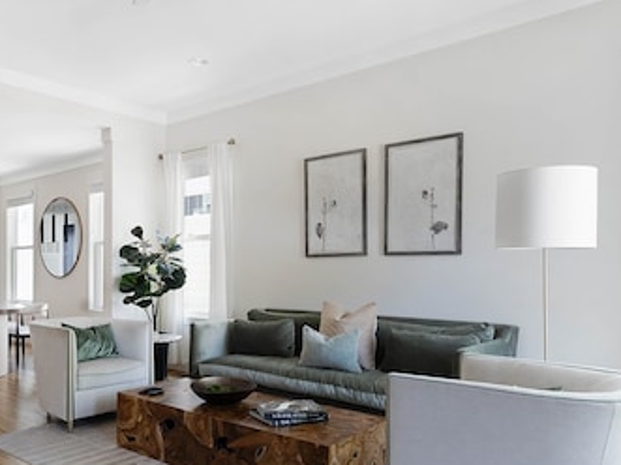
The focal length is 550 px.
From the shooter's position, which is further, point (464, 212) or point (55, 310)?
point (55, 310)

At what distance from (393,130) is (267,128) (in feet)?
4.30

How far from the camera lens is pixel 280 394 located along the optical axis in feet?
13.0

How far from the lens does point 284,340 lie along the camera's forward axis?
448 centimetres

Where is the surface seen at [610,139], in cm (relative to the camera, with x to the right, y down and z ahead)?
(181, -55, 389)

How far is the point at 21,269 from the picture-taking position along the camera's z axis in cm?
872

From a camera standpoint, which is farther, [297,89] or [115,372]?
[297,89]

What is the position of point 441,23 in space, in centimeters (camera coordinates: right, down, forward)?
(90, -149, 440)

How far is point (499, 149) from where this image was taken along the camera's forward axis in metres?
4.25

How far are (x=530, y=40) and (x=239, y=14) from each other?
78.0 inches

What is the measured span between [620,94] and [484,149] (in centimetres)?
81

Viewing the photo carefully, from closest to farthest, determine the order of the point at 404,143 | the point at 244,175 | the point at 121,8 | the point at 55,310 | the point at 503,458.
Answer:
1. the point at 503,458
2. the point at 121,8
3. the point at 404,143
4. the point at 244,175
5. the point at 55,310

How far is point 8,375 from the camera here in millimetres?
5501

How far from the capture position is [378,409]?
11.8 feet

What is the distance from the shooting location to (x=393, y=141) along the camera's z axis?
4.72 metres

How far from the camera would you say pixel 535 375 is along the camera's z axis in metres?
2.61

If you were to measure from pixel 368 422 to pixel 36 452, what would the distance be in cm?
211

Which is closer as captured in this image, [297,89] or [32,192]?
[297,89]

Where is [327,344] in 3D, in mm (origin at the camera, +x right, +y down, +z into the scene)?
(101, 817, 3997)

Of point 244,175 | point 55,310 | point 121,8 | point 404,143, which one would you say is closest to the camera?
point 121,8

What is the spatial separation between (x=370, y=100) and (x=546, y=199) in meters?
2.25

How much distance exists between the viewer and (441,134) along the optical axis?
4.50 meters

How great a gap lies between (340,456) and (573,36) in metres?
3.11
